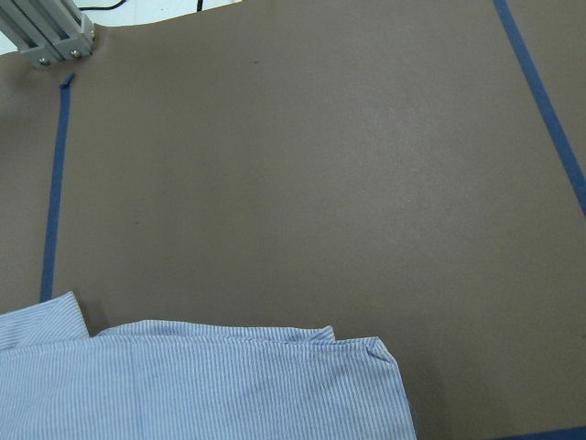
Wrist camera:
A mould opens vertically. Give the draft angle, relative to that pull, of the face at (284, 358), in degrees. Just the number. 83
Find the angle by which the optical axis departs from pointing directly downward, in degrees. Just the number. 24
